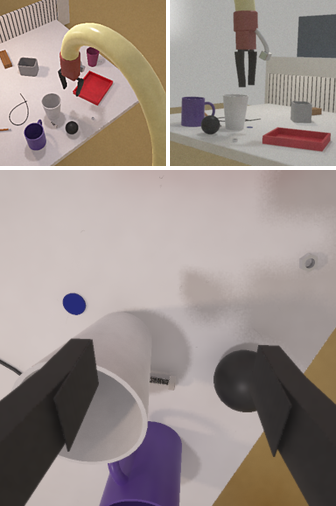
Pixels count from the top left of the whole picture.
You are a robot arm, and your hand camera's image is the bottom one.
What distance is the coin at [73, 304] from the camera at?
Approx. 24.9cm
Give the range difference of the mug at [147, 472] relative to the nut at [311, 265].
Approx. 3.7cm
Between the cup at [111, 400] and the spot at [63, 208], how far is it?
Approx. 16.5cm
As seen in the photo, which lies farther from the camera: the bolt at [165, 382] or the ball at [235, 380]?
The bolt
